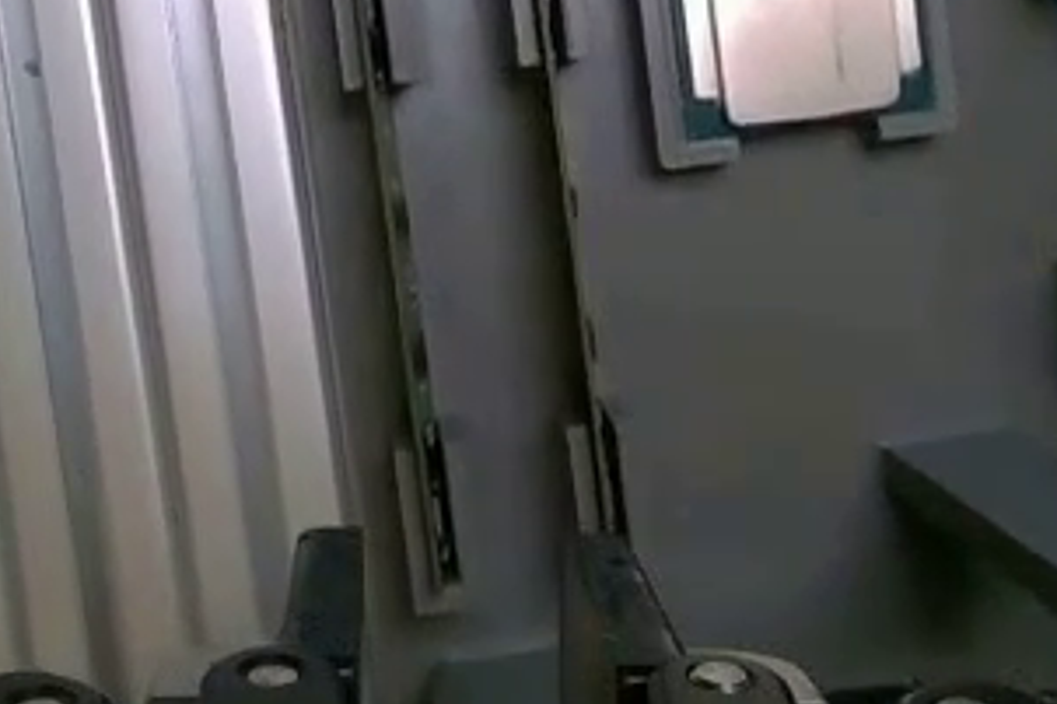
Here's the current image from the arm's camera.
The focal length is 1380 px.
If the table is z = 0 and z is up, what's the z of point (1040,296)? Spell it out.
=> zero centimetres
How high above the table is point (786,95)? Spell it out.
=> two centimetres
